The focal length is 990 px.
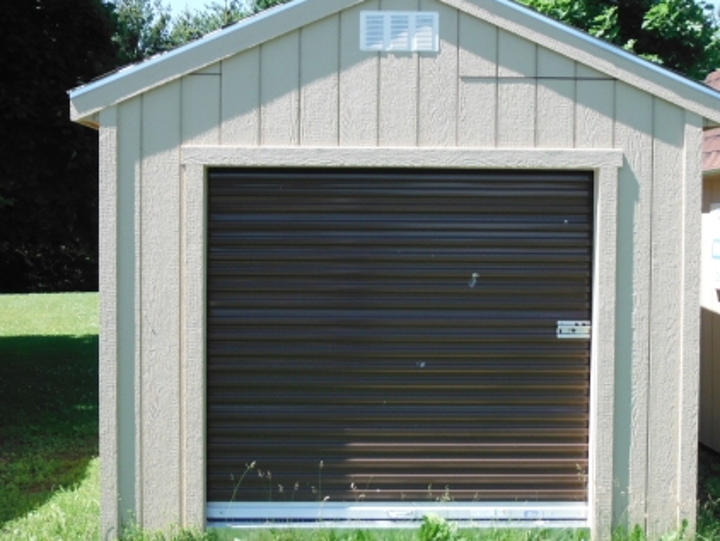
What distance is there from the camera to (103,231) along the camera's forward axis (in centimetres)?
607

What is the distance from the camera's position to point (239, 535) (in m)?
6.17

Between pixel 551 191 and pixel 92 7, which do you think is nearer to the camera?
pixel 551 191

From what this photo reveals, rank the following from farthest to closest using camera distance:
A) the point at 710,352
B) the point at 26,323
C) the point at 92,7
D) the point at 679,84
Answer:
the point at 26,323, the point at 92,7, the point at 710,352, the point at 679,84

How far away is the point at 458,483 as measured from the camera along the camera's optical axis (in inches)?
248

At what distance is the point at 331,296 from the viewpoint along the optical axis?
631 cm

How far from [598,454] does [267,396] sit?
6.89 feet

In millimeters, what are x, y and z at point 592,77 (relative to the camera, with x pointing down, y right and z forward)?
(-1194, 1442, 6142)

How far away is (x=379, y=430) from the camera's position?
6.31 metres

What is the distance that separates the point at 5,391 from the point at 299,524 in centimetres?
783

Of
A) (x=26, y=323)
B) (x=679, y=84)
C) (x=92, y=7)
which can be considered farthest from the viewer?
(x=26, y=323)

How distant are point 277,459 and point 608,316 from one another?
7.40 ft

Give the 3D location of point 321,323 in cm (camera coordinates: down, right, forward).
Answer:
(34, -24, 630)

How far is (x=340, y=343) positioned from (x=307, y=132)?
134 centimetres

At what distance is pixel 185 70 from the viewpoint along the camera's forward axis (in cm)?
603

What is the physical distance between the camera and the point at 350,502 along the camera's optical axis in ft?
20.6

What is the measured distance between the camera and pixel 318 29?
6.09 meters

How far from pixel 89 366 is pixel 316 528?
10.1 m

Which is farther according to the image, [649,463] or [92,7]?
[92,7]

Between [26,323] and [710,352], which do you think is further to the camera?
[26,323]

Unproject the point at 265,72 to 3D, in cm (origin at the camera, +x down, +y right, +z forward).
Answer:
(-121, -58, 609)

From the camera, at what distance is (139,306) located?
608cm

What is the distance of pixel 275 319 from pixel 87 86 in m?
1.82
